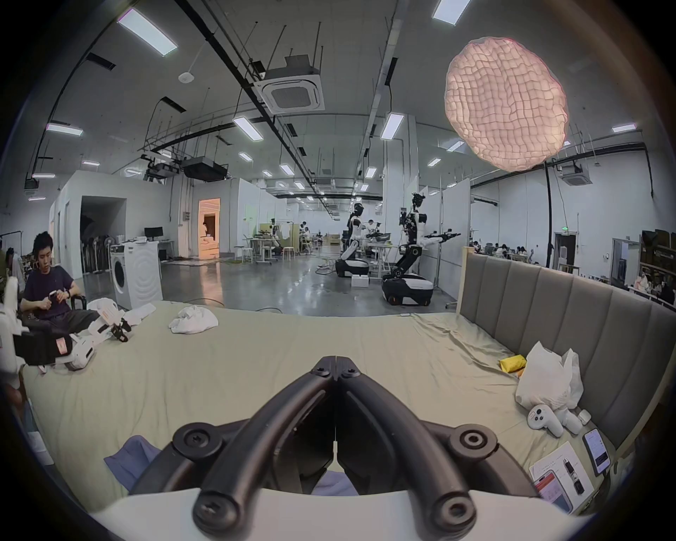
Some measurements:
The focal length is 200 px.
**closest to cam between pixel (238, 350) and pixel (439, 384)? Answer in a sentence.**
Pixel (439, 384) is the nearer one.

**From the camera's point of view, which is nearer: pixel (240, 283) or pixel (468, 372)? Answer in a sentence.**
That's pixel (468, 372).

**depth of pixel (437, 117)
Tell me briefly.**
Somewhere near 433.0 centimeters.

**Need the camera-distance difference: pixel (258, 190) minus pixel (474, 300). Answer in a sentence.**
My estimate is 598.4 centimeters.

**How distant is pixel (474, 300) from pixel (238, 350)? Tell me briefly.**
Around 107.7 centimeters.

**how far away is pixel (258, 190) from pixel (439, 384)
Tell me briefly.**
Best guess: 795.7 centimeters.

